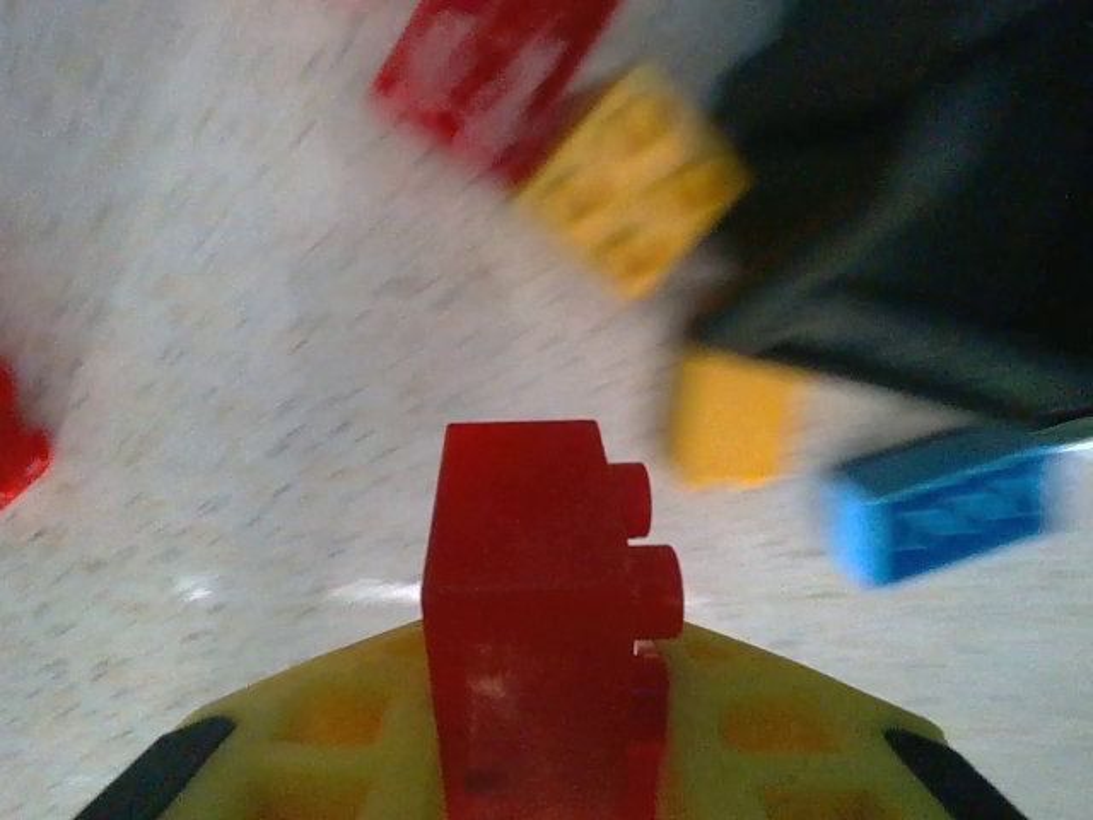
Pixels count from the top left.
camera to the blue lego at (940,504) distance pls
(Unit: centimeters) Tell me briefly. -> The depth of the blue lego at (940,504) is 18.9 centimeters.
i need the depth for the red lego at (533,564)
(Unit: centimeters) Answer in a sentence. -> In this image, the depth of the red lego at (533,564) is roughly 6.9 centimeters.
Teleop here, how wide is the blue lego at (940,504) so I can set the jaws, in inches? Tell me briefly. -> The blue lego at (940,504) has a width of 1.4 inches.
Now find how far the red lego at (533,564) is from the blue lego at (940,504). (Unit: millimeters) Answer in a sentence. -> The Euclidean distance from the blue lego at (940,504) to the red lego at (533,564) measures 166 millimeters.
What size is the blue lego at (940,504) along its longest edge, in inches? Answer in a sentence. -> In the real world, the longest dimension of the blue lego at (940,504) is about 2.5 inches.
